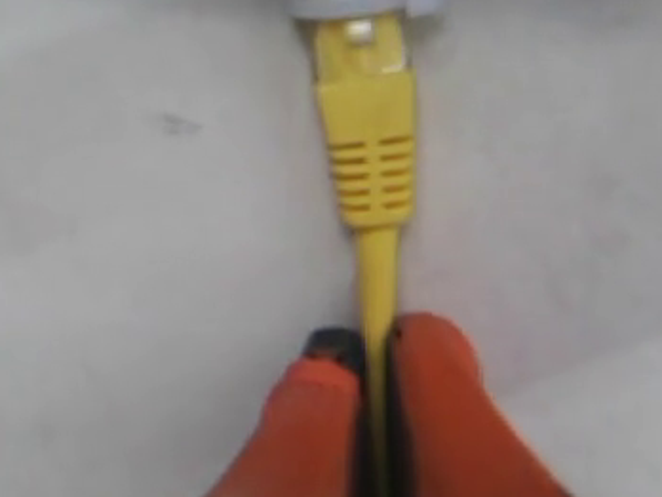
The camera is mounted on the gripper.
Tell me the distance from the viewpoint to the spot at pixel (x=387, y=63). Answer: around 4.3 inches
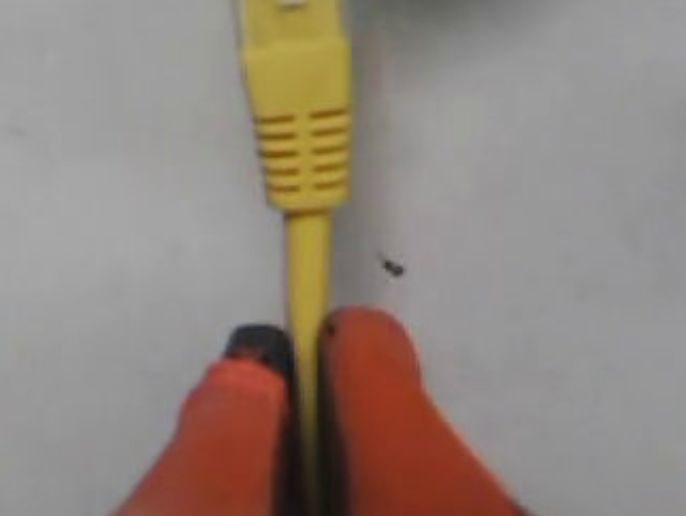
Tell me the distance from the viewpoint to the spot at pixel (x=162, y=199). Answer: around 6.1 inches
